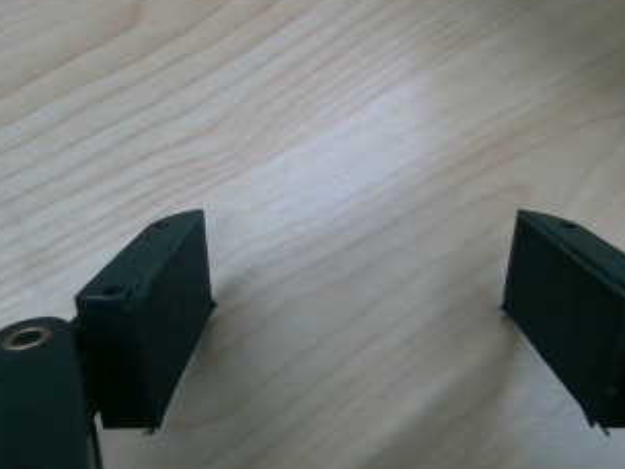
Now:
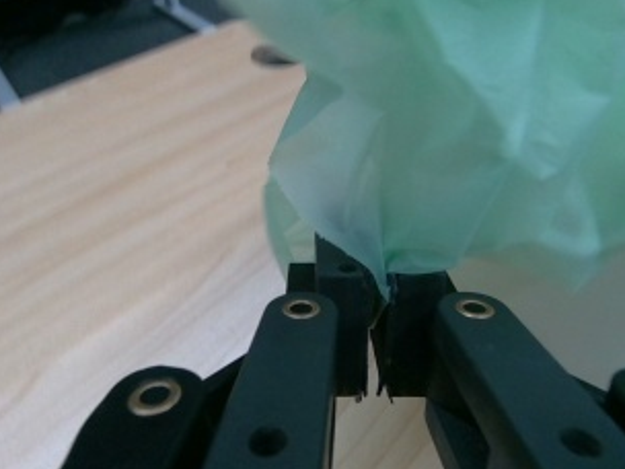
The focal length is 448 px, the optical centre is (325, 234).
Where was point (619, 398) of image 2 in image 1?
on the gripper
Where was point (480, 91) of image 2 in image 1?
out of view
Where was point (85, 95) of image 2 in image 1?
out of view
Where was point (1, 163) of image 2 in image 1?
out of view
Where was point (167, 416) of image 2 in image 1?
on the gripper
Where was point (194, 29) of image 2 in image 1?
out of view
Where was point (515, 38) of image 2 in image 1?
out of view
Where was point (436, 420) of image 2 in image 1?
on the gripper
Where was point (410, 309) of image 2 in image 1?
on the gripper
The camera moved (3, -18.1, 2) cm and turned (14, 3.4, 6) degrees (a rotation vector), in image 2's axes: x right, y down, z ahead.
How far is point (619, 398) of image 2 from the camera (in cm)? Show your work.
Same point in image 1: it moves with the camera, so can't triangulate
Depth ≈ 5.8 cm
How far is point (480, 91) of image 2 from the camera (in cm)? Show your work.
Same point in image 1: out of view, so can't triangulate
Depth ≈ 8.5 cm
